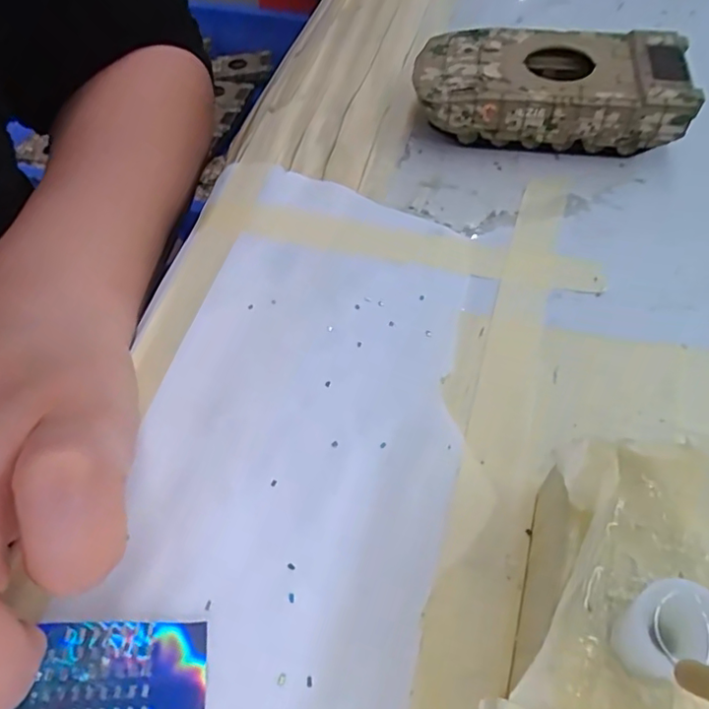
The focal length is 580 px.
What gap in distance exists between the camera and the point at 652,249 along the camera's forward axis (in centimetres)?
20.5

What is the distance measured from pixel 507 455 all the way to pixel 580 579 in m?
0.05

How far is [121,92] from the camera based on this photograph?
0.812 ft

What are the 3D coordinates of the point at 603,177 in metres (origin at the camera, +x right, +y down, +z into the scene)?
(0.093, -0.066, 0.221)

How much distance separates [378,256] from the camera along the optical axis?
0.20 m

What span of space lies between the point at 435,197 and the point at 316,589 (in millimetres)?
144

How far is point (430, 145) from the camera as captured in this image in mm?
234

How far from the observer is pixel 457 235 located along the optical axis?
0.675ft

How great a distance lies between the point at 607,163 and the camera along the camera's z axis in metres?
0.23

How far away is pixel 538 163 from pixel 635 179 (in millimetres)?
35

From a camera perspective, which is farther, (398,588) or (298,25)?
(298,25)

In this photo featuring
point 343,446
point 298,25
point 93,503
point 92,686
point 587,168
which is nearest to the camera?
point 93,503

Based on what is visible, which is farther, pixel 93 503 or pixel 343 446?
pixel 343 446

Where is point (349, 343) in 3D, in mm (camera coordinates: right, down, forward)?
(-2, -3, 180)

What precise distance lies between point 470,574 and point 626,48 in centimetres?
20.2

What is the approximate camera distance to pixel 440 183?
0.22 m

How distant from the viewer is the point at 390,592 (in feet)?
0.46

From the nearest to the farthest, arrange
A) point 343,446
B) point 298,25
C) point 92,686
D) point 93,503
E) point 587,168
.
point 93,503 < point 92,686 < point 343,446 < point 587,168 < point 298,25

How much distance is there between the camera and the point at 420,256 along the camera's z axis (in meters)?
0.20

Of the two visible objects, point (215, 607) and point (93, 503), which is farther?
point (215, 607)

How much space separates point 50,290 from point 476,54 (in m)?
0.18

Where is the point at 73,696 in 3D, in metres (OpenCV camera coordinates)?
(-0.061, 0.075, 0.124)

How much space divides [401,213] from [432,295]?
0.04 metres
